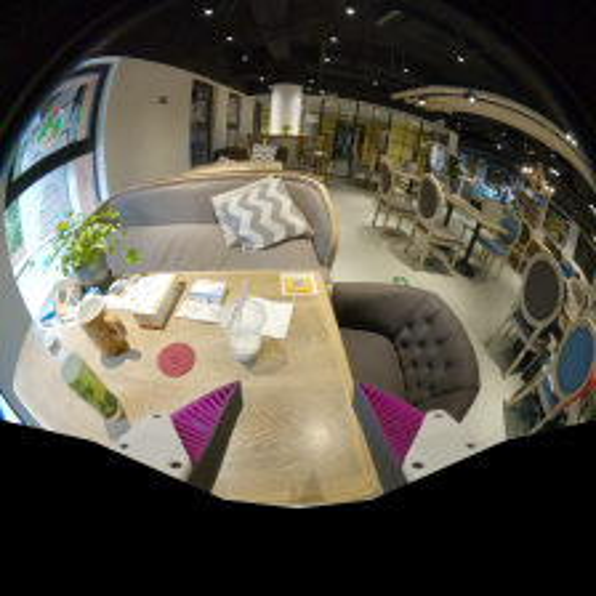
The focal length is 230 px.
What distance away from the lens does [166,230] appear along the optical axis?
1.314 meters

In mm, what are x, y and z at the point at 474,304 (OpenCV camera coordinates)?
(1789, 81, 1862)

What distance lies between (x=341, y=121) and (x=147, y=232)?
5.708 meters

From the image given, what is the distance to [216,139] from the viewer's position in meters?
3.718

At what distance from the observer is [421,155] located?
16.035 feet

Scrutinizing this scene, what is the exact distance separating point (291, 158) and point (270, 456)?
15.681 ft

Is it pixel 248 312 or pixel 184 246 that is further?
pixel 184 246

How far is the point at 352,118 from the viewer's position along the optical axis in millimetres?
4547

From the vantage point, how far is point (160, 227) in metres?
1.341

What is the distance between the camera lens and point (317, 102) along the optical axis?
169.74 inches

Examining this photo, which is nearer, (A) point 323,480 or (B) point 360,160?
(A) point 323,480

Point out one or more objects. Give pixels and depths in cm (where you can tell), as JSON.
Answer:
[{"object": "zigzag cushion", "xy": [259, 214], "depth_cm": 120.0}, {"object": "light wooden table", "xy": [280, 413], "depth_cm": 37.2}, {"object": "dark armchair", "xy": [405, 339], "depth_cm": 79.3}, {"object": "round red coaster", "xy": [176, 357], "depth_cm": 43.3}, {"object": "potted plant", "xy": [89, 246]}, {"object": "clear glass", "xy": [246, 331]}]

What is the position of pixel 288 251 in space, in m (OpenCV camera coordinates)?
(-0.057, -0.238, 1.208)

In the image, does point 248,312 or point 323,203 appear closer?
point 248,312

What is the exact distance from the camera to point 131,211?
1.277 metres

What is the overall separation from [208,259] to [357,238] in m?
1.984

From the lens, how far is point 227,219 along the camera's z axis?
49.98 inches

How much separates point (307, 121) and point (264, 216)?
5.370 meters
